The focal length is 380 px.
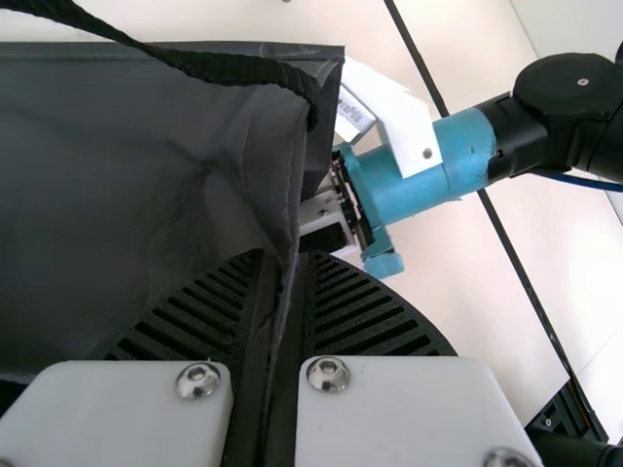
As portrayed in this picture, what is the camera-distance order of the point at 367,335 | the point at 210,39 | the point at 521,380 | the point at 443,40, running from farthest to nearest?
the point at 443,40, the point at 521,380, the point at 210,39, the point at 367,335

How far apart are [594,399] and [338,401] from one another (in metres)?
0.614

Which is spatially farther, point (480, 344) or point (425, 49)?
point (425, 49)

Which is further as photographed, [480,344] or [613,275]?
[613,275]

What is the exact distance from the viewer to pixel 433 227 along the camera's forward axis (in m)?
0.453

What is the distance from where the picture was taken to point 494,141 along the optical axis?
0.782ft

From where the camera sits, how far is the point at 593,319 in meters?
0.549

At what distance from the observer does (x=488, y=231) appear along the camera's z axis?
1.621 feet

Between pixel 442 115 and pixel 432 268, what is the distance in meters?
0.216

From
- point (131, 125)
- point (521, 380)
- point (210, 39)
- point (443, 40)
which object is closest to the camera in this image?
point (131, 125)

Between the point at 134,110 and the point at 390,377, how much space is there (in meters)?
0.292

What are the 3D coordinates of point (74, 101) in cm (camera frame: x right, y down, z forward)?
(-17.8, -9.5, 28.3)

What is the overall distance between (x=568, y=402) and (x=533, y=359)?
0.234ft

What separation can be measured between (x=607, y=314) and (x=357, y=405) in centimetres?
67.8

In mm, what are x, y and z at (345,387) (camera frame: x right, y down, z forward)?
(6, 28, 67)

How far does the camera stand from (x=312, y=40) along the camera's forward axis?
17.36 inches

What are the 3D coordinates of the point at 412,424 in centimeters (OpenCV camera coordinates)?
(1.6, 3.2, 6.0)

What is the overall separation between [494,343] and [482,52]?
17.32 inches

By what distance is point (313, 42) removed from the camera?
17.35 inches

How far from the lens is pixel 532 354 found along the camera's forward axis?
0.476 m

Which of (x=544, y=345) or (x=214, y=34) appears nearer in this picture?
(x=214, y=34)

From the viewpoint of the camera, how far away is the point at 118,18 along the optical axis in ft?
1.127

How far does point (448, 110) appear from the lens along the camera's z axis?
51.9 cm
